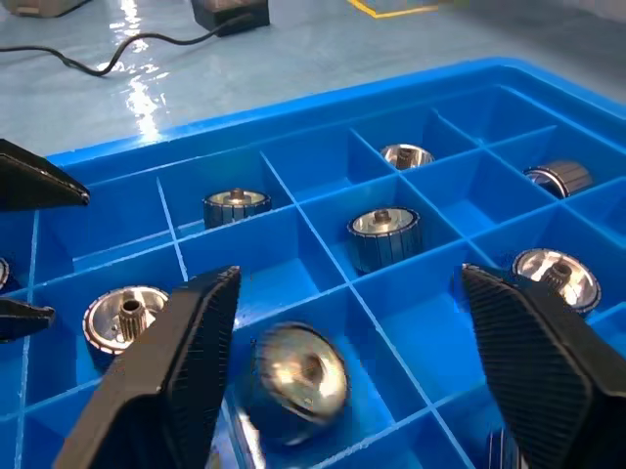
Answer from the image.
What distance is point (x=124, y=108) from the camera at? Reply in plain English.
Estimated at 36.7 centimetres.
What distance is point (x=271, y=149) from the camera at? Reply in plain English.
Estimated at 22.0 centimetres.
What distance is point (x=443, y=289) from the camera at? Reply in plain English.
Estimated at 19.1 centimetres.
What distance is point (x=419, y=154) from the camera at? Reply in plain English.
Estimated at 23.4 centimetres.
What distance is point (x=159, y=58) from the camera at? Reply in plain English.
Estimated at 45.2 centimetres.
What distance is point (x=584, y=211) from the camera at? Reply in plain English.
Estimated at 19.9 centimetres.
Could you estimate how far point (x=251, y=251) is from the camera? Reply in plain English.
That's 19.2 centimetres.
